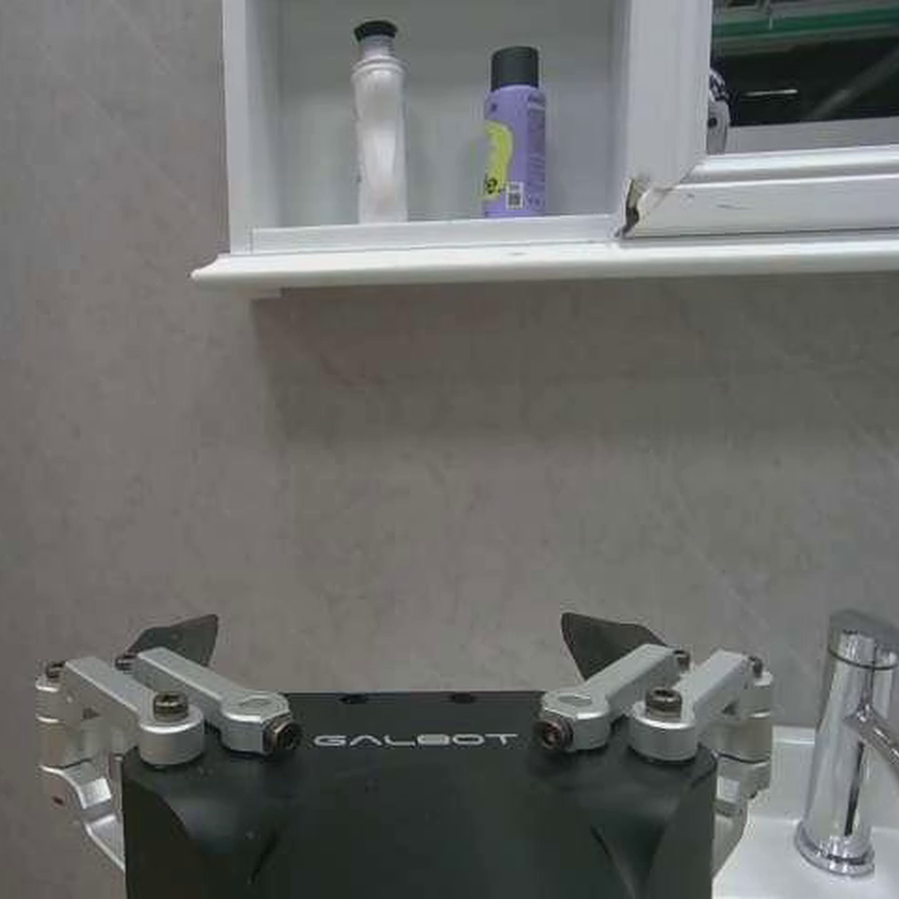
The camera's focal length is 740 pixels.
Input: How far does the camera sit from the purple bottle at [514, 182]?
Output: 0.505 m
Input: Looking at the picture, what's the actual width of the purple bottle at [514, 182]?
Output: 0.040 m
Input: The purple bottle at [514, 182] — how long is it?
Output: 0.115 m
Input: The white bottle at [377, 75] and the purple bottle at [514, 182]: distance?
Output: 0.126 m
